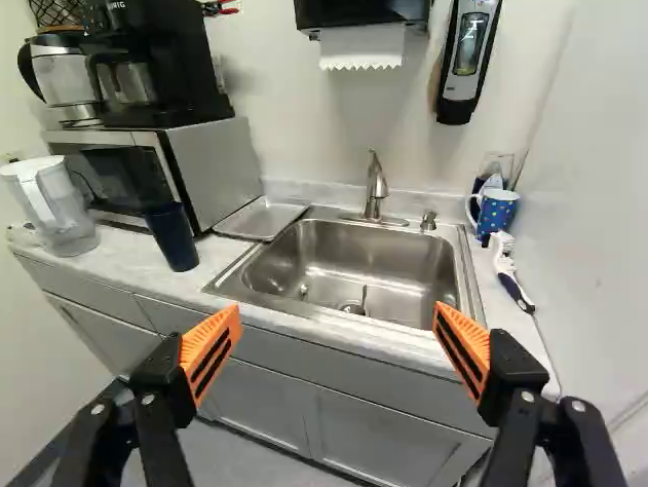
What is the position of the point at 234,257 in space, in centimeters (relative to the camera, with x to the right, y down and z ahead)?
(-25.3, 4.2, 70.4)

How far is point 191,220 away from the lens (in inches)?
29.05

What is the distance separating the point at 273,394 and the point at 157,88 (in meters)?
0.938

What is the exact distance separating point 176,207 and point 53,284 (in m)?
0.608

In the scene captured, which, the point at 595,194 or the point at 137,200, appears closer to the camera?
the point at 595,194

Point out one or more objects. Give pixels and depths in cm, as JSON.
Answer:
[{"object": "microwave", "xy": [210, 167], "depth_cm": 77.4}, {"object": "sink", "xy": [356, 254], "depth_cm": 89.5}, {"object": "counter", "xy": [125, 262], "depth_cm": 70.6}, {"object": "dotted mug", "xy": [497, 212], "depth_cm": 65.6}, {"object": "cup", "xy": [172, 238], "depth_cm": 59.9}, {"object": "tray", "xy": [260, 218], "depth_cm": 92.6}]

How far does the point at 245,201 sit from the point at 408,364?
0.800 m

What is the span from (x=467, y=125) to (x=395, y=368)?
0.722 m

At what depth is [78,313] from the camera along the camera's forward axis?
2.936 feet

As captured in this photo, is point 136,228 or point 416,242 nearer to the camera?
point 416,242

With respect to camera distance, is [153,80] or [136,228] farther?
[136,228]

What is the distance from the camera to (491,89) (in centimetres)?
66.4

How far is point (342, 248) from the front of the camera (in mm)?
907

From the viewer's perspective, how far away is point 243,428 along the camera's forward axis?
0.920 metres

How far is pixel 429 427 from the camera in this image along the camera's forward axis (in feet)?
1.669

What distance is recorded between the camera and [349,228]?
870 mm

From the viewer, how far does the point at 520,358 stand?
0.109m

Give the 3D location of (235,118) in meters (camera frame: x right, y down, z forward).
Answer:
(-0.294, -0.415, 0.846)
